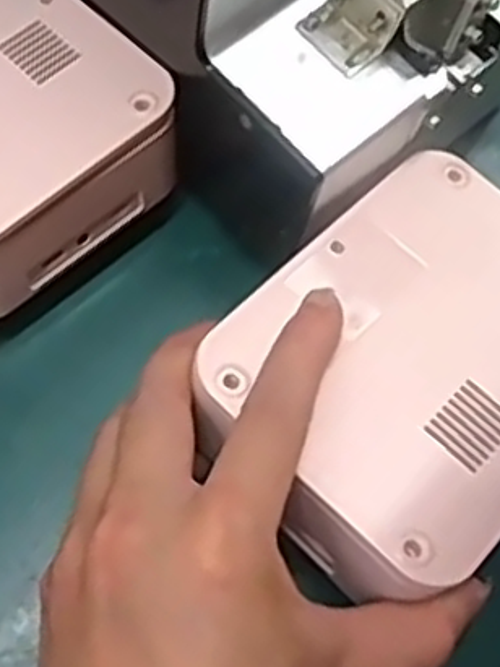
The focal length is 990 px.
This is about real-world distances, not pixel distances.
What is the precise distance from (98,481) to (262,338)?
0.06 metres

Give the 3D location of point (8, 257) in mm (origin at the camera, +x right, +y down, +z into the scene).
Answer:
(-76, -24, 307)

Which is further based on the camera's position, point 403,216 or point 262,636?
point 403,216

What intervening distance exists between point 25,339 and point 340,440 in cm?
12.4

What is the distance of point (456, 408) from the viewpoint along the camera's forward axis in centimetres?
30.1

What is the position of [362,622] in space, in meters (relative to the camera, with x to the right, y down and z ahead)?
(0.030, 0.078, 0.279)

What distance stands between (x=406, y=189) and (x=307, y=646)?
0.505 feet

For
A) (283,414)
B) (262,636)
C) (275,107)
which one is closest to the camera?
(262,636)

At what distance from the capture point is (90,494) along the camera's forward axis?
27.9 cm

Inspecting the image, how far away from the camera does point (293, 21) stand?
12.24 inches

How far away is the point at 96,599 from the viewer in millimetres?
248

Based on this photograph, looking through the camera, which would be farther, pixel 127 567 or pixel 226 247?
pixel 226 247

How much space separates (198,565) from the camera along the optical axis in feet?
0.79

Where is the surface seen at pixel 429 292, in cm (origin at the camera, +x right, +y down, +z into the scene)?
(5.6, -1.3, 32.0)

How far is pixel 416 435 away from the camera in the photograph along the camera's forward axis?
29.5cm

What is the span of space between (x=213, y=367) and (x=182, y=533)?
62mm

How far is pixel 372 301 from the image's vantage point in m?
0.31

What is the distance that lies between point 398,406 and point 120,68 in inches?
5.51

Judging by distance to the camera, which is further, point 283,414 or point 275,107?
point 275,107

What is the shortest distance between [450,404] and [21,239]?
0.459ft

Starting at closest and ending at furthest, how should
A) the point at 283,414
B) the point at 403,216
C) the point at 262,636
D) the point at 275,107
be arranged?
the point at 262,636, the point at 283,414, the point at 275,107, the point at 403,216

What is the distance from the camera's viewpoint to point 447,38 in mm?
320

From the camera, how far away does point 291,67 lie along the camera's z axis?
0.31 metres
